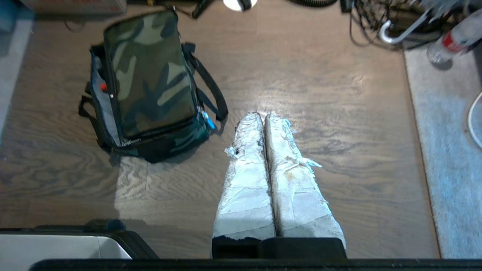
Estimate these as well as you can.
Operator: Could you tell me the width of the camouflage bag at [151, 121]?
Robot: 34.9 centimetres.
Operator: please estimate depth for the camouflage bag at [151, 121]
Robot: 51.3 centimetres.
